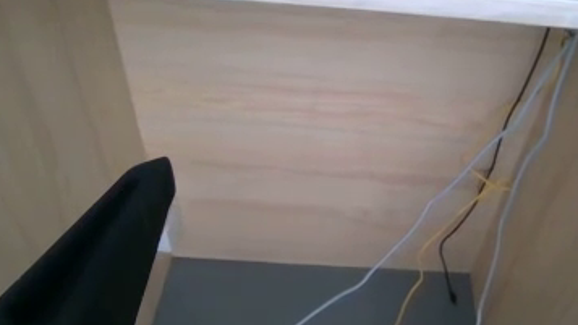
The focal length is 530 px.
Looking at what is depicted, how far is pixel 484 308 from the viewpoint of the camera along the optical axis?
3.831 ft

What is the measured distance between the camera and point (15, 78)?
658 mm

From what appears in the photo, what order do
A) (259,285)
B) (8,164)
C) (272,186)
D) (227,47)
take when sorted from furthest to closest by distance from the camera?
(259,285)
(272,186)
(227,47)
(8,164)

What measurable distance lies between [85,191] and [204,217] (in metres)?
0.413

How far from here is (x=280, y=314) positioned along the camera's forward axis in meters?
1.236

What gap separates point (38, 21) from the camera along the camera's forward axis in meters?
0.702

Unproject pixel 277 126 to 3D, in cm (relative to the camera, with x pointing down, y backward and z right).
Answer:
(-6.5, -103.9, -1.7)

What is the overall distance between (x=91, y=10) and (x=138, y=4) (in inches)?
3.11

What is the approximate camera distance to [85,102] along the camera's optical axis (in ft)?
2.748

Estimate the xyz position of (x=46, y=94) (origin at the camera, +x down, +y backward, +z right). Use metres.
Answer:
(-0.083, -0.727, -0.299)

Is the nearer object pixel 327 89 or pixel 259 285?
pixel 327 89

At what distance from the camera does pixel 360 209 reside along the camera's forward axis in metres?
1.178

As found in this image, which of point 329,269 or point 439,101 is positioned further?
point 329,269

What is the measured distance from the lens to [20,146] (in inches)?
26.30

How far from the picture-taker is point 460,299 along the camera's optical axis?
1247 millimetres

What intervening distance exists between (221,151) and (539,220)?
60.6 centimetres

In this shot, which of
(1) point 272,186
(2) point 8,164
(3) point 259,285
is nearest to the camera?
(2) point 8,164

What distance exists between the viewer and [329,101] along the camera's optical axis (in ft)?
3.245

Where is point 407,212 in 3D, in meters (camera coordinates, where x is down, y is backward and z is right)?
(0.110, -1.176, 0.261)

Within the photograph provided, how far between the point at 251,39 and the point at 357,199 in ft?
1.381

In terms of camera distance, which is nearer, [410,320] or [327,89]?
[327,89]

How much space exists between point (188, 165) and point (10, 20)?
51.9 cm

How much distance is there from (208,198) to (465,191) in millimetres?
542
